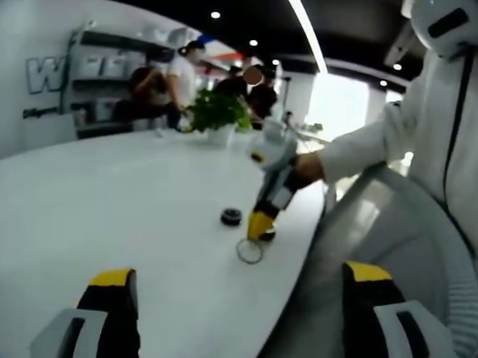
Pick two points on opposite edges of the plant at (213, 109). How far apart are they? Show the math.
Physical span ≈ 28.6 cm
Edges: (191, 111), (246, 107)
Span in the image = √((246 − 191)² + (111 − 107)²) = 55 px
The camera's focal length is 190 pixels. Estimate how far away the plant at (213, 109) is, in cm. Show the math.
Depth = focal length × physical span / span in the image = 190 × 28.6 / 55 = 98.8 cm
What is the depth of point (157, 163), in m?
0.639
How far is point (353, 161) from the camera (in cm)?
31.3
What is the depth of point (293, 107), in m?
5.180
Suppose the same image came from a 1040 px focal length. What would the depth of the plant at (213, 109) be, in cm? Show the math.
Depth = focal length × physical span / span in the image = 1040 × 28.6 / 55 = 540.8 cm
